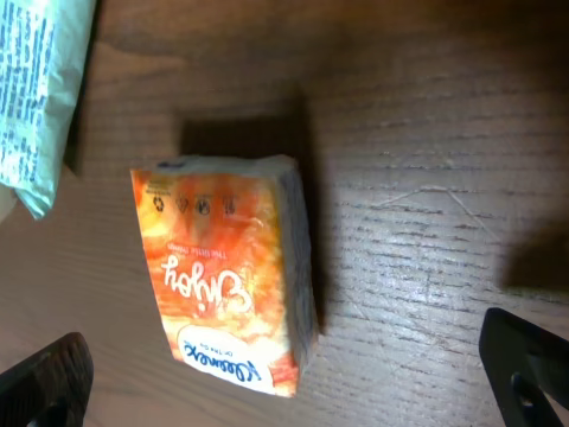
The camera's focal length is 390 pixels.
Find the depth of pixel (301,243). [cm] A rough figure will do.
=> 12 centimeters.
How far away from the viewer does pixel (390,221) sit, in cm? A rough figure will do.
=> 11 centimeters.
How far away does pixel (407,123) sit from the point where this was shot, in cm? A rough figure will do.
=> 10 centimeters.
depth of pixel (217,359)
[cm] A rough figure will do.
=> 12 centimeters.
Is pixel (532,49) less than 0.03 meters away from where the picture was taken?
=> Nope.
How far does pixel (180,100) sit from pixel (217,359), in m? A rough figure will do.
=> 0.09 meters.
